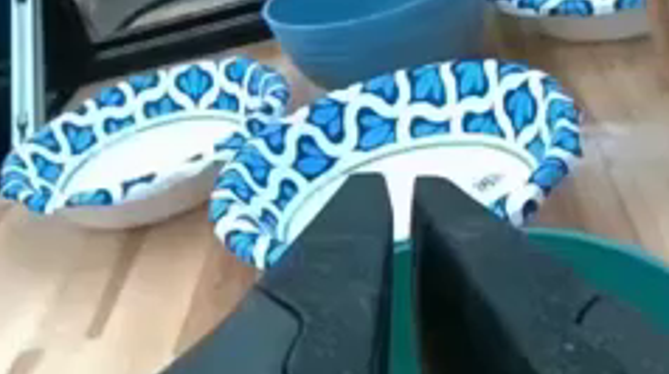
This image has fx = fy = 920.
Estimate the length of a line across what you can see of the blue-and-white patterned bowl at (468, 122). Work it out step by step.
Real size ≈ 18.1 cm
Edges: (215, 189), (578, 126)
Size in pixels = √((578 − 215)² + (189 − 126)²) = 368 px
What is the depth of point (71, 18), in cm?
82.7
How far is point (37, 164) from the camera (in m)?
0.594
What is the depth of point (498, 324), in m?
0.069
